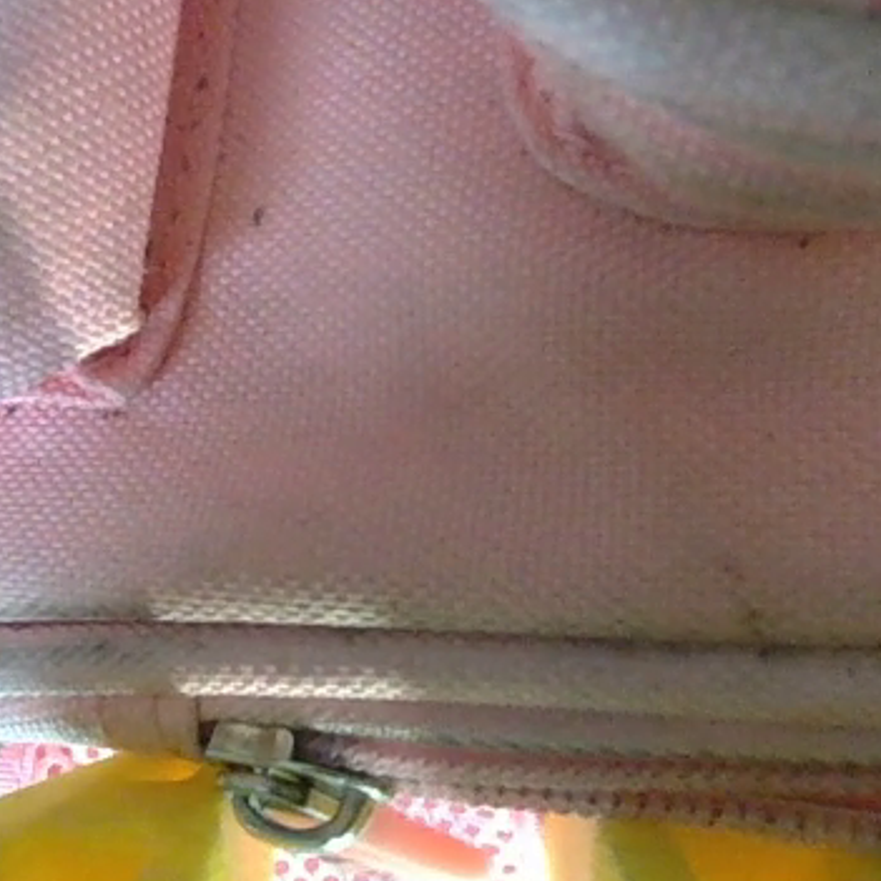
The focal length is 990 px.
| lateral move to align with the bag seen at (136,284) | 2.1 cm left. |
